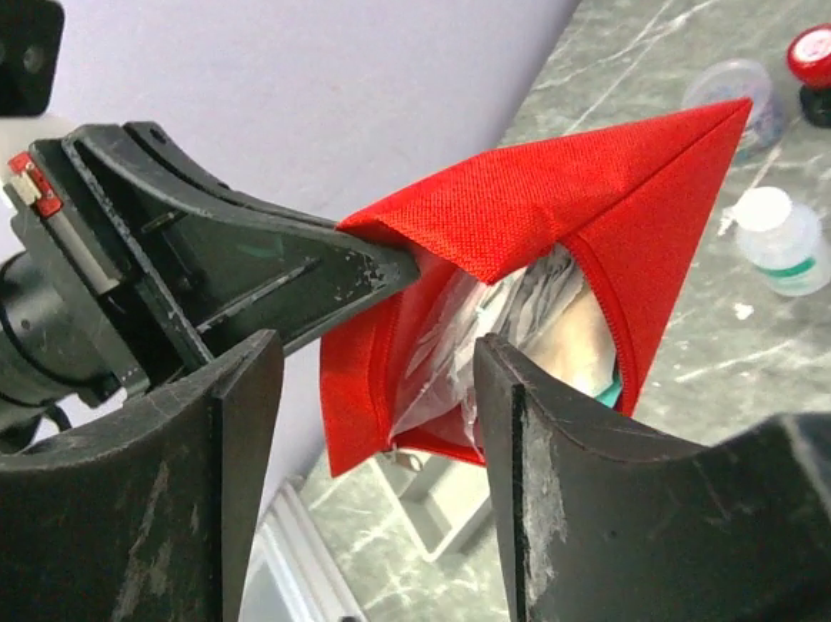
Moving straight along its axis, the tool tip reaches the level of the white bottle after 146 mm.
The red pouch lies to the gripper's right.
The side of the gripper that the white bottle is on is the right.
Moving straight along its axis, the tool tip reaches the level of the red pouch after 47 mm.
